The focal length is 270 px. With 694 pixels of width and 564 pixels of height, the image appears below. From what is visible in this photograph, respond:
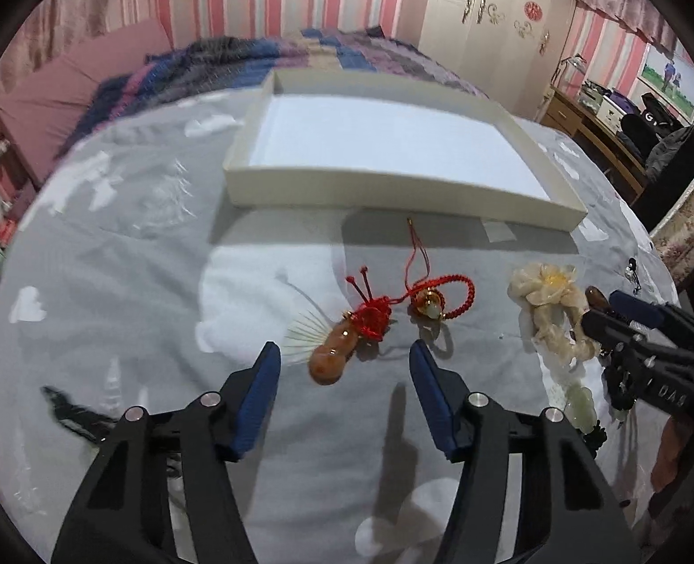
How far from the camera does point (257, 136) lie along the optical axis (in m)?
0.225

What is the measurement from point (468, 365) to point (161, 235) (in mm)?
217

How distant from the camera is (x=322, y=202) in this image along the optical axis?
0.182 m

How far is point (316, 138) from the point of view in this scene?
234 millimetres

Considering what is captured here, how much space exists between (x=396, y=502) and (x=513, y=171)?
1.081 feet

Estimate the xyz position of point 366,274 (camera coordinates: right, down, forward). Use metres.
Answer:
(0.012, -0.005, 0.164)

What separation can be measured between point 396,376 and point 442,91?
37.0cm

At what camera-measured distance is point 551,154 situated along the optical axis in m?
0.316

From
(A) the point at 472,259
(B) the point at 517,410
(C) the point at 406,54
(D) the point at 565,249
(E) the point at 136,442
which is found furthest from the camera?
(C) the point at 406,54

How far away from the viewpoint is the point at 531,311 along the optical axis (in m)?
0.164

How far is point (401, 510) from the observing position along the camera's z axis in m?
0.097

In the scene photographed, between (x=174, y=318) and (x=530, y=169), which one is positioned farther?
(x=530, y=169)

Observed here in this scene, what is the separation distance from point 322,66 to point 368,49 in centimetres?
62.9

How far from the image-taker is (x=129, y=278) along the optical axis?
140 millimetres

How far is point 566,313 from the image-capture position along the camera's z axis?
16.7 centimetres

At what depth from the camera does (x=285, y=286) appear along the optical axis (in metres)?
0.154

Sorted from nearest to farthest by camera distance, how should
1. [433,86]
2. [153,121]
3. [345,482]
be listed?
[345,482]
[153,121]
[433,86]

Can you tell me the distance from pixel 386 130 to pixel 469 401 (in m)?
0.271

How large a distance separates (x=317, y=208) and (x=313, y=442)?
146 millimetres

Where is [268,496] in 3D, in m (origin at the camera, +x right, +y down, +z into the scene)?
(-0.036, 0.100, 0.095)

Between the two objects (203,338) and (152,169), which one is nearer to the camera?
(203,338)

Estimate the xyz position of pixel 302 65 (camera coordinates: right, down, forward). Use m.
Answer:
(-0.203, -0.997, 0.965)
